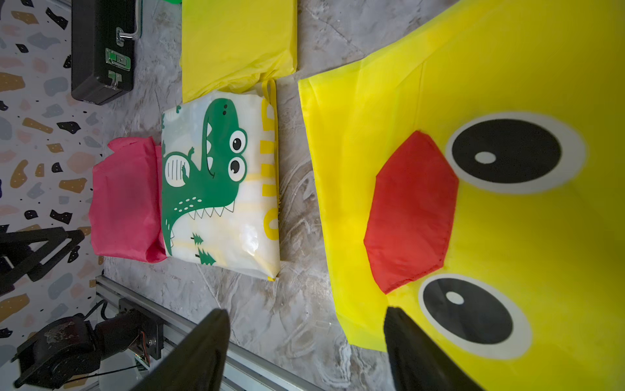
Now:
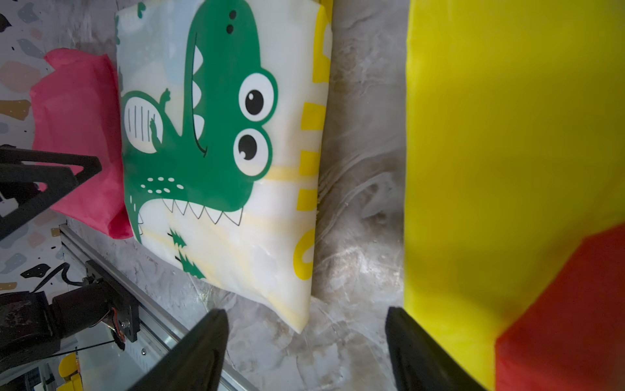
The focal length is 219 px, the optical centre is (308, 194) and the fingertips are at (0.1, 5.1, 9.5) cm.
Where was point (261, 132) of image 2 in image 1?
[241, 157]
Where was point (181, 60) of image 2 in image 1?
[200, 131]
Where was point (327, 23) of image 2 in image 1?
[268, 104]
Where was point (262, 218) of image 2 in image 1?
[245, 203]
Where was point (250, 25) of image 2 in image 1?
[233, 110]
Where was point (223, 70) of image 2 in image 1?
[221, 132]
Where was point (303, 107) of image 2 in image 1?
[260, 142]
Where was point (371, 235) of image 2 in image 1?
[309, 208]
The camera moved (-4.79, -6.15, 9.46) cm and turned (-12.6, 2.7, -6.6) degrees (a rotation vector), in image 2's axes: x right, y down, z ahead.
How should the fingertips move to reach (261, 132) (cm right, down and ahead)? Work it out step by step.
In image 1: (241, 157)
Lens distortion: small
With the camera's turn undone = (241, 157) rotated by (12.6, -2.7, 6.6) degrees = (232, 95)
Shift in y = 95 − 132 = -37 px
Pixels from centre = 95 − 194 = -99 px
Depth = (focal length × move down − pixels from centre × move ahead) ÷ shift = (219 × (-6.15) − (-99) × 9.46) ÷ (-37) = (-1346.85 − (-936.54)) ÷ (-37) = -410.31 ÷ (-37) = 11.1 cm
Right of the camera ≈ -2.4 cm
Down from the camera ≈ -2.9 cm
From the fingertips = (right, down, depth) − fingertips = (-2.4, -2.9, 11.1) − (0.1, 5.1, 9.5) = (-2.5, -8.0, 1.6) cm
Between the fingers? no
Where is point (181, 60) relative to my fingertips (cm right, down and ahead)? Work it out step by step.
In image 1: (200, 131)
Lens distortion: small
With the camera's turn undone = (200, 131) rotated by (12.6, -2.7, 6.6) degrees = (187, 57)
Shift in x = 187 − 181 = 6 px, too small to triangulate
Depth by eye ≈ 14.5 cm
Right of the camera ≈ -8.4 cm
Down from the camera ≈ -8.2 cm
From the fingertips = (right, down, depth) − fingertips = (-8.4, -8.2, 14.5) − (0.1, 5.1, 9.5) = (-8.5, -13.3, 5.0) cm
Between the fingers? no
